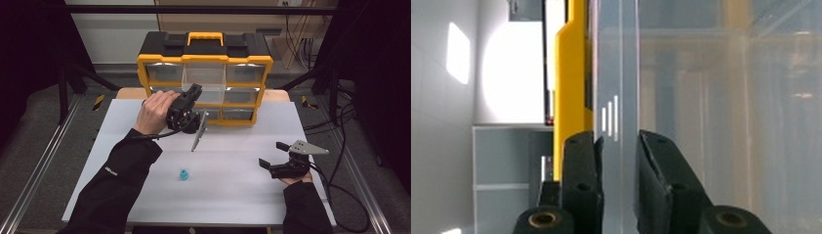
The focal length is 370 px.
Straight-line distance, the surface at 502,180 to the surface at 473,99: 2.30 meters.
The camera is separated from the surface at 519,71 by 4.07 meters.
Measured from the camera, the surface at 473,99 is 3.98 meters away.
